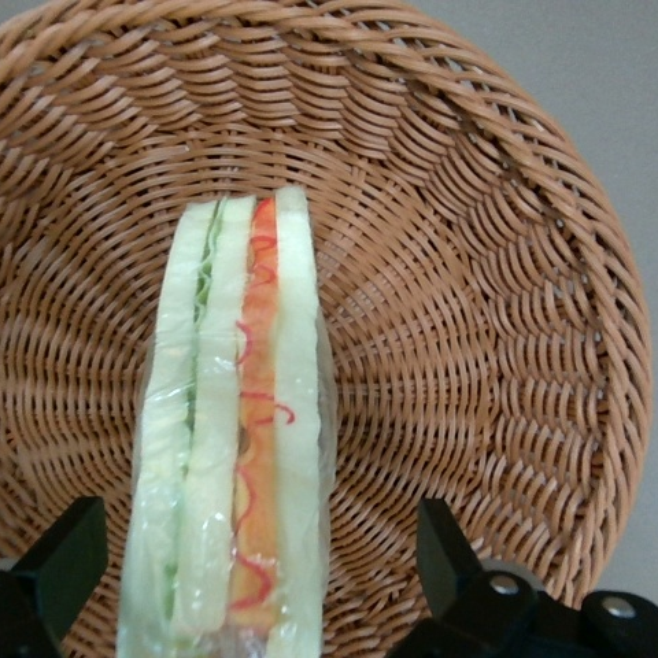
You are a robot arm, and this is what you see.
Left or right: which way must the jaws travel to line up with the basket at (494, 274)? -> right
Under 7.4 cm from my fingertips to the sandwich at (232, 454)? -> yes
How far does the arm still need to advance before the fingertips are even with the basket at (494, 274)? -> around 0.06 m
